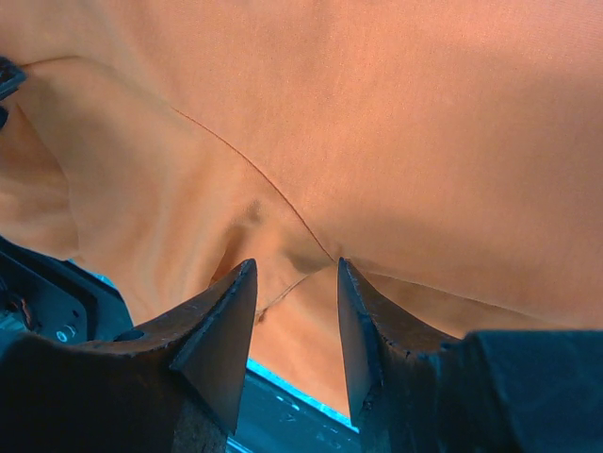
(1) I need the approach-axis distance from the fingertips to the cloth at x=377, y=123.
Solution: roughly 0.042 m
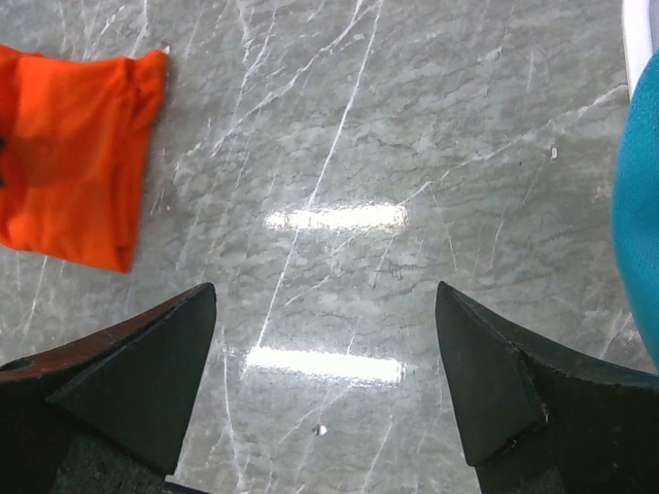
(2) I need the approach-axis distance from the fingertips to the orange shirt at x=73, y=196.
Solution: roughly 0.201 m
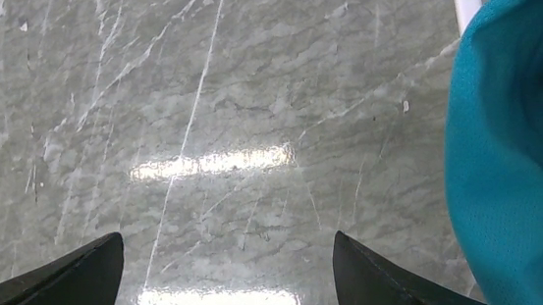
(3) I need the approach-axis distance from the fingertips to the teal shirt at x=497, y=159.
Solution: roughly 0.011 m
